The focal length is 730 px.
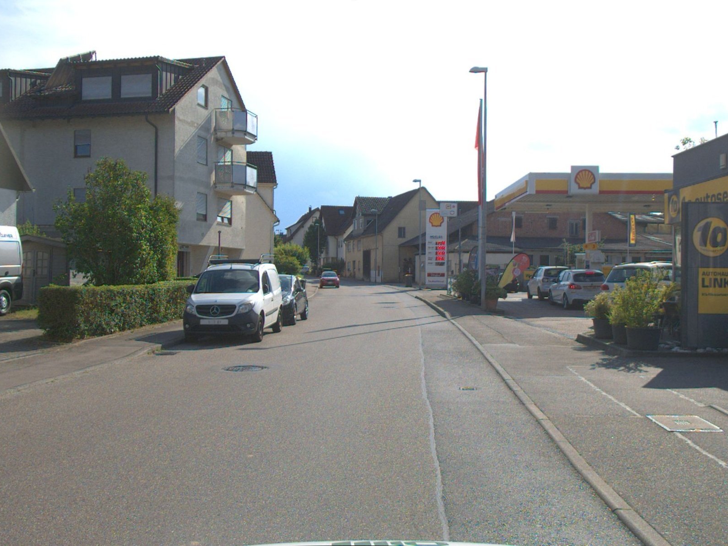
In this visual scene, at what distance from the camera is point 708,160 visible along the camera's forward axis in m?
17.5

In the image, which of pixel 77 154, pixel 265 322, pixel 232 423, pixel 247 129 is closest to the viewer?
pixel 232 423

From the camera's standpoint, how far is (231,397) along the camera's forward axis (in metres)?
9.22

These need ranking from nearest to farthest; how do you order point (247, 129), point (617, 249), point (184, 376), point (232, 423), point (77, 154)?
point (232, 423)
point (184, 376)
point (77, 154)
point (247, 129)
point (617, 249)

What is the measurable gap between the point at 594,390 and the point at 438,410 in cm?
251

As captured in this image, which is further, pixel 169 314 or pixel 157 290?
pixel 169 314

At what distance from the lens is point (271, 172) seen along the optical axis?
55.9 meters

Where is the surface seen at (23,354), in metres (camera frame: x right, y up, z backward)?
(-6.16, -1.41, -13.21)

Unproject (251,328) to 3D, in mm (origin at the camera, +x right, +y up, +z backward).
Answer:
(-2527, -1189, -16443)

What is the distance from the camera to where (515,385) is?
33.5 feet

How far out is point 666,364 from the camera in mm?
12187

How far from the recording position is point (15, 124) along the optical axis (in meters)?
36.9

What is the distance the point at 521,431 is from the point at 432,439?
966 mm

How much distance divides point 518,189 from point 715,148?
676 inches

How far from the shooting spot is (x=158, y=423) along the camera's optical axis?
24.4 ft

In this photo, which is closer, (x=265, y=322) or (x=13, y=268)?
(x=265, y=322)

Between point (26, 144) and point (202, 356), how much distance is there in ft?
92.8

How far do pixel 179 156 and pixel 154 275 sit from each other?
1545 cm

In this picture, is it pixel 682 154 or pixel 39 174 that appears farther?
pixel 39 174

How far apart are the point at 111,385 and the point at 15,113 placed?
3172 centimetres

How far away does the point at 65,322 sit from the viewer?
48.6 ft

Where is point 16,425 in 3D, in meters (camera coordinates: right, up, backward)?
(-3.52, -1.47, -7.39)

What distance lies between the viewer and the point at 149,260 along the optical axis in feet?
68.9
